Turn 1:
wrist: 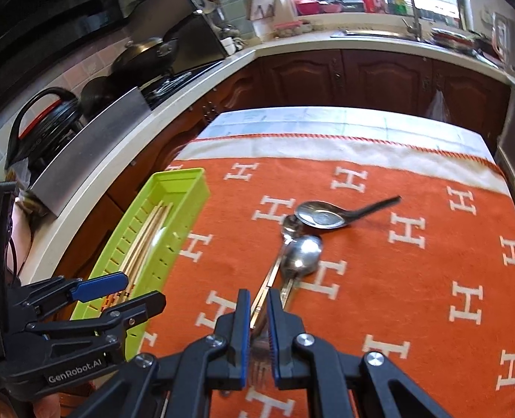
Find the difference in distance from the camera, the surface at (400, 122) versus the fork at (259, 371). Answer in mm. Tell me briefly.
202 mm behind.
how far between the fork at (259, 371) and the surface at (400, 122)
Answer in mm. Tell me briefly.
About 483 mm, straight-line.
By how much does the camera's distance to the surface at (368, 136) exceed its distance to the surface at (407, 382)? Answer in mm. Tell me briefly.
by 318 mm
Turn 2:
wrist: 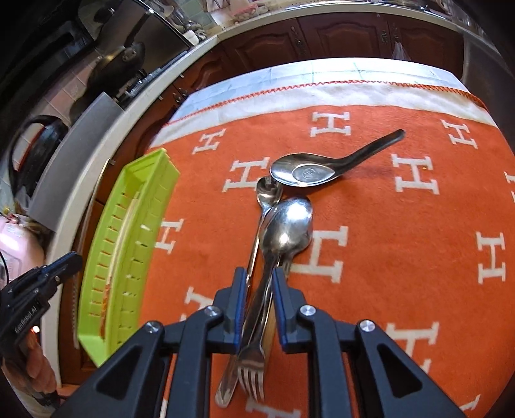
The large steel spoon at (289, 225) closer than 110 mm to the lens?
Nope
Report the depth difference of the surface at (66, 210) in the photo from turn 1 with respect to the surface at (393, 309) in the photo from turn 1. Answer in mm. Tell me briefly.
Just about 157 mm.
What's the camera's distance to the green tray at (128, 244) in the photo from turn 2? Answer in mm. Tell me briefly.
That's 183 mm.
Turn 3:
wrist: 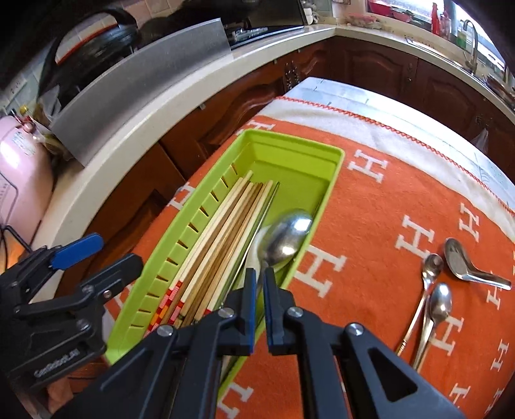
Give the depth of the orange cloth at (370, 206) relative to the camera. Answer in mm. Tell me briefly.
I'd say 188 mm.
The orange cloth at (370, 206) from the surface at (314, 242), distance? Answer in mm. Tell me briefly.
The distance is about 76 mm.
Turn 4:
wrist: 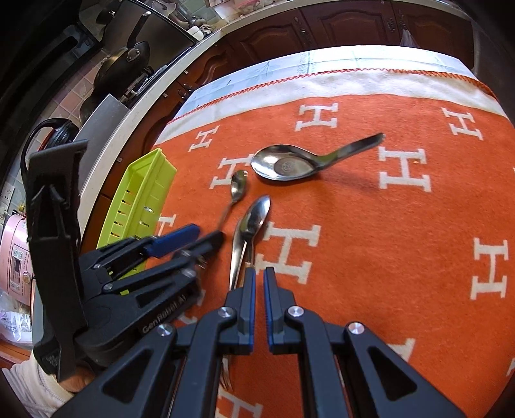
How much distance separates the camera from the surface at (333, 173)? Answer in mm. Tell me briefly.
The surface at (333, 173) sits about 152 mm away.
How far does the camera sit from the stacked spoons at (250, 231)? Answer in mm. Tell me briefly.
That's 159 mm.
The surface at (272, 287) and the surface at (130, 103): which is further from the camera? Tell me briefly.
The surface at (130, 103) is farther.
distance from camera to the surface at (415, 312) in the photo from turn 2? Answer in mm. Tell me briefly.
Looks like 94 mm.
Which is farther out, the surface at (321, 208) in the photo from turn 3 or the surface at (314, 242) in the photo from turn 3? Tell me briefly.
The surface at (314, 242) in the photo from turn 3.
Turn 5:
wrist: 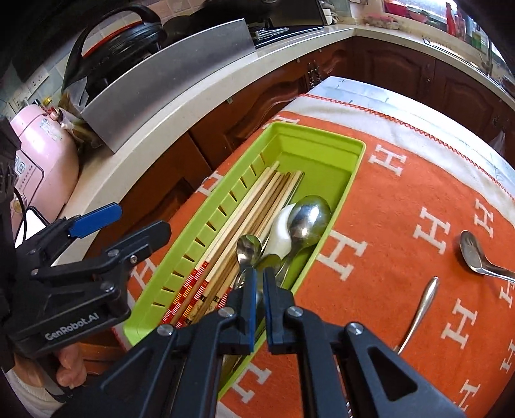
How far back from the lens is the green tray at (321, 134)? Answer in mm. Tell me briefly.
Somewhere near 199 mm.
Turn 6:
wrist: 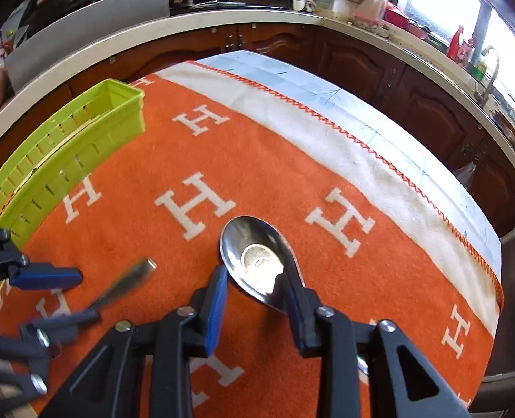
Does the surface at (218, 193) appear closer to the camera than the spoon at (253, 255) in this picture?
Nope
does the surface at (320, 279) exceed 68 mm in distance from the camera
Yep
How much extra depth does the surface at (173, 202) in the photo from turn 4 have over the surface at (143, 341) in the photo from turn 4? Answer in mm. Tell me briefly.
192 mm more distance.
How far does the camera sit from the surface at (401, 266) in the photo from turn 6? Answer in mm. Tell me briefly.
About 138 mm from the camera.
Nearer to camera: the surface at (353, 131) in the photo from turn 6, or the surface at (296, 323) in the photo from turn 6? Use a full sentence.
The surface at (296, 323) in the photo from turn 6 is nearer.
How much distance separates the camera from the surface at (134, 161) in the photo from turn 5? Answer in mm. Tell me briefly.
About 209 mm from the camera.
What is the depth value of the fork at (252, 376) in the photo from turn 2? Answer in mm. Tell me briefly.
I'd estimate 101 mm.
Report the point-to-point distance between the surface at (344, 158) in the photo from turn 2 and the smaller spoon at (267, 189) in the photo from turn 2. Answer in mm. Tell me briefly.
It comes to 76 mm.
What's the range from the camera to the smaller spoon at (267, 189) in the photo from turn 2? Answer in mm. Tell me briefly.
It's 178 mm away.
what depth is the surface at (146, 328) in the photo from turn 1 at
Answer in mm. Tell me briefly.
I'd say 233 mm.
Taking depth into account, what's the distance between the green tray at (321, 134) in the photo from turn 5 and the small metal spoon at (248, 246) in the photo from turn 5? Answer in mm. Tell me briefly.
Looks like 146 mm.
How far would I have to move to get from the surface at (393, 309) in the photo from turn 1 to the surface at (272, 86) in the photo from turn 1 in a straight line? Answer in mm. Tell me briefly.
My estimate is 999 mm.
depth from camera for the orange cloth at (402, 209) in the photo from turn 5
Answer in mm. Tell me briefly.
It's about 174 mm away.
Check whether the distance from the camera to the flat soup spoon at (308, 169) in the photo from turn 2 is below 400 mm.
Yep
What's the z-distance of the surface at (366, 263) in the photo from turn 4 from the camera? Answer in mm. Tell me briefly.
It's 115 mm away.
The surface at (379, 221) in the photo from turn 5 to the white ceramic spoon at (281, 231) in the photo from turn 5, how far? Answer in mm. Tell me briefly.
Just about 105 mm.
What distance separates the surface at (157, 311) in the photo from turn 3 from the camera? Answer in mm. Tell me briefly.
173 mm from the camera.
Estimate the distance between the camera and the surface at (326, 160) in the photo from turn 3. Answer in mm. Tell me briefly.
I'd estimate 191 mm.
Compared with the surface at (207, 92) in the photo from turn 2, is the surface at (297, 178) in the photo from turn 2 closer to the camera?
Yep
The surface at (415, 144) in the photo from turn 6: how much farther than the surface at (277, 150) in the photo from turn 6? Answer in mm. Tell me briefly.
by 61 mm
